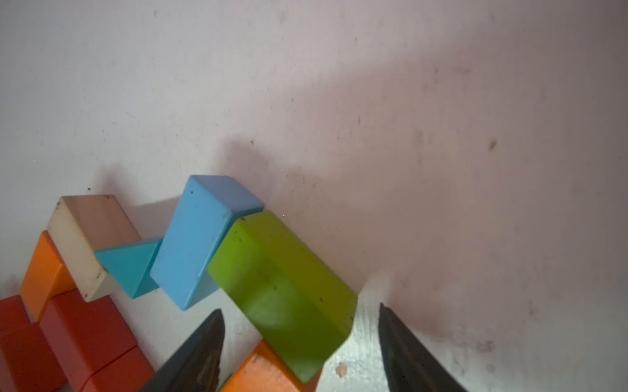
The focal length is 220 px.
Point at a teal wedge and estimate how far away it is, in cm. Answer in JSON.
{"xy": [129, 265], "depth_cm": 11.9}
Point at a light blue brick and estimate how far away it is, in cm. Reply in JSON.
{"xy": [194, 237], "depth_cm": 10.4}
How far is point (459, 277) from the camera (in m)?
0.09
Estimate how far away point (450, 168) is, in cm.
9.2
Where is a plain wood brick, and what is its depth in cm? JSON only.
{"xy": [85, 237], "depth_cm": 13.0}
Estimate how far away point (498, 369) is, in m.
0.09
